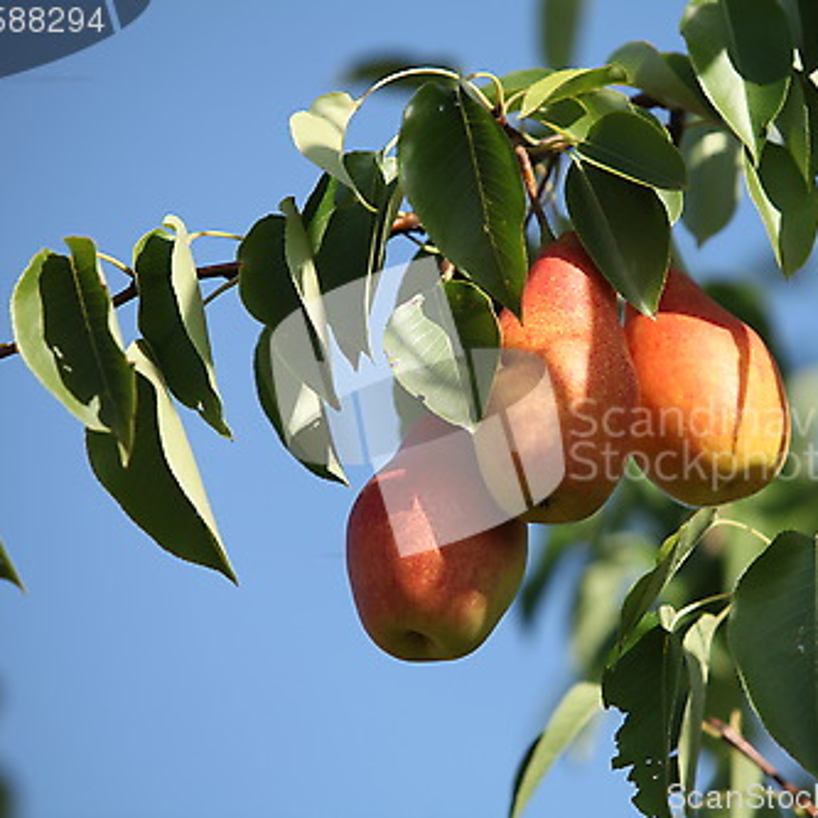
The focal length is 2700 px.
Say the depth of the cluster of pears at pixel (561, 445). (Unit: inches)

Depth: 32.1 in.

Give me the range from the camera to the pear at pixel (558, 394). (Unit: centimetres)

81.9 cm, roughly.

